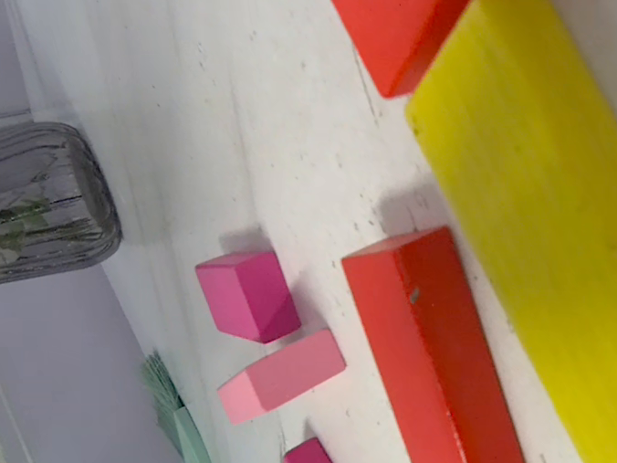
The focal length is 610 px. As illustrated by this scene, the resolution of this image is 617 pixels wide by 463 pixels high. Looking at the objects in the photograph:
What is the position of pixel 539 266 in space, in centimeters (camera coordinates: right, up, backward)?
(3.4, -0.5, -8.5)

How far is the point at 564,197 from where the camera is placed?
7.7 cm

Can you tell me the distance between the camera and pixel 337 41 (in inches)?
5.88

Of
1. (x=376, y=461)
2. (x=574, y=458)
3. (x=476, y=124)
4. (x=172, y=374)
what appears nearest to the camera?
(x=476, y=124)

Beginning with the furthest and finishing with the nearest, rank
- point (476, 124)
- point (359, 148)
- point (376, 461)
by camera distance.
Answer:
point (376, 461) > point (359, 148) > point (476, 124)

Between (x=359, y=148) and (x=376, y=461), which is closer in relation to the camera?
(x=359, y=148)

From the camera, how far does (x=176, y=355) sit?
0.53 meters

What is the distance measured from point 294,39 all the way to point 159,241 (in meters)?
0.27

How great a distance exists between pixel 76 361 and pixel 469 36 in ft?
2.38

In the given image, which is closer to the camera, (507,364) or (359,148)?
(507,364)

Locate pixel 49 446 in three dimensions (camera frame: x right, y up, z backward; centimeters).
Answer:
(-24.3, -20.4, -72.4)

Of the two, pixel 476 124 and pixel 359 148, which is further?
pixel 359 148

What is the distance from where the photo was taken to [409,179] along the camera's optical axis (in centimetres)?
13.9

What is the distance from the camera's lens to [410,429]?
145mm

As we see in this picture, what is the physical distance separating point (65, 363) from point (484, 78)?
72.9 centimetres

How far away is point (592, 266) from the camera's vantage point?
0.247 ft

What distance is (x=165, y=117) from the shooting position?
0.30 m

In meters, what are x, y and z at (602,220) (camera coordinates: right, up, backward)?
(0.038, 0.002, -0.074)

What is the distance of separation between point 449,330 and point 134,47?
0.23 meters

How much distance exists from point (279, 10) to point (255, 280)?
0.305 ft

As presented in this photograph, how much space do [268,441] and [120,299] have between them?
0.39 m

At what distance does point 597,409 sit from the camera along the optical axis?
3.25 inches

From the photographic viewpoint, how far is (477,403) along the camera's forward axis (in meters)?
0.13
